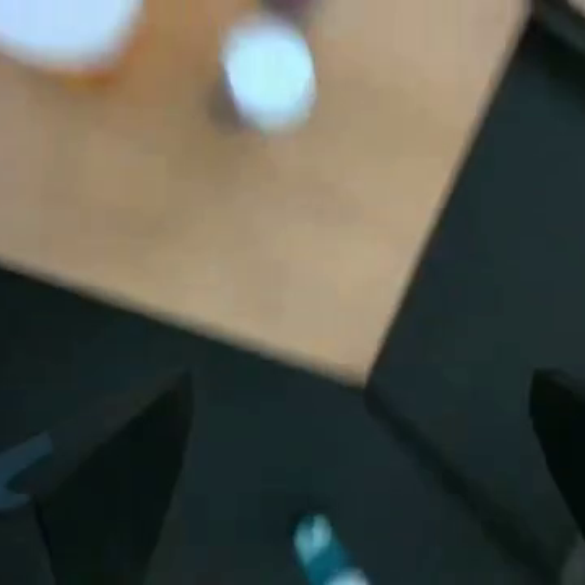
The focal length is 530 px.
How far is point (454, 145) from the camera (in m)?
0.25
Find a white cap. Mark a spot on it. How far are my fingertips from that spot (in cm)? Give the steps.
Where the fingertips would meet: pixel (365, 390), depth ≈ 11.0 cm
White cap: pixel (267, 56), depth ≈ 15.4 cm
Ahead = object depth - fingertip depth = 15.4 - 11.0 = 4.4 cm
Right of the fingertips ≈ -2.5 cm
Down from the fingertips ≈ -9.0 cm
Total distance = √(ahead² + right² + down²) = √(4.4² + (-2.5)² + (-9.0)²) = 10.3 cm
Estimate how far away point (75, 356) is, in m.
0.28
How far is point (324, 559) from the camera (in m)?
0.29
